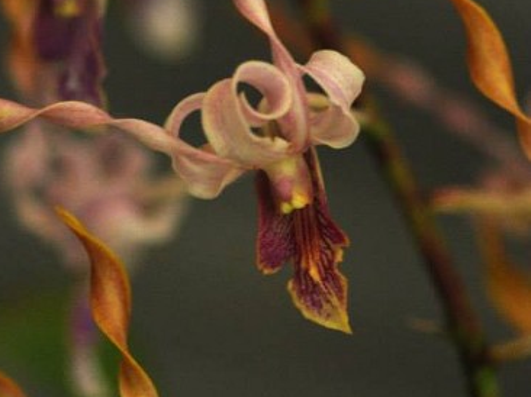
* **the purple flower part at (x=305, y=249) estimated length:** 0.019 metres.
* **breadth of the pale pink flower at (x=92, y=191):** 0.028 metres.
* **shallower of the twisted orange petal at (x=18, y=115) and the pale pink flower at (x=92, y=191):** The twisted orange petal.
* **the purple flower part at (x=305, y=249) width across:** 0.010 metres.
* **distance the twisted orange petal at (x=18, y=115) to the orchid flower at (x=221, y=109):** 0.022 metres.
